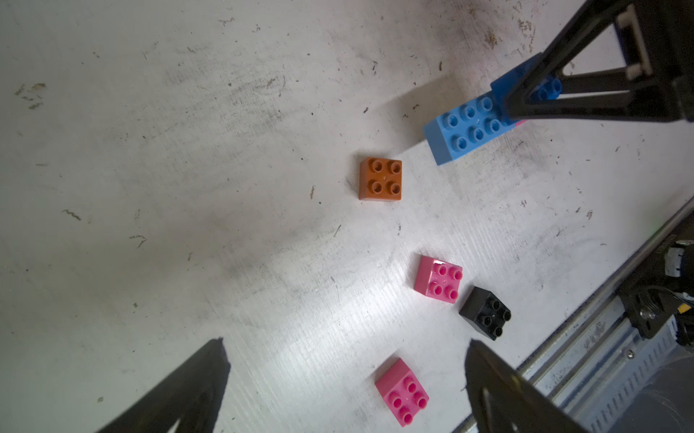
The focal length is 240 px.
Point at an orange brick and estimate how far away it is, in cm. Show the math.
Pixel: (381, 179)
Edge pixels: (359, 178), (401, 180)
Apparent size = √((401 - 359)² + (180 - 178)²) = 42 px
Real size ≈ 3.5 cm
Distance = focal length · real size / apparent size = 240 · 3.5 / 42 = 20.0 cm
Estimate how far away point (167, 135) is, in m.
0.177
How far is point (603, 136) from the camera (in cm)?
29.1
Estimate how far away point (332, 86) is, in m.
0.209
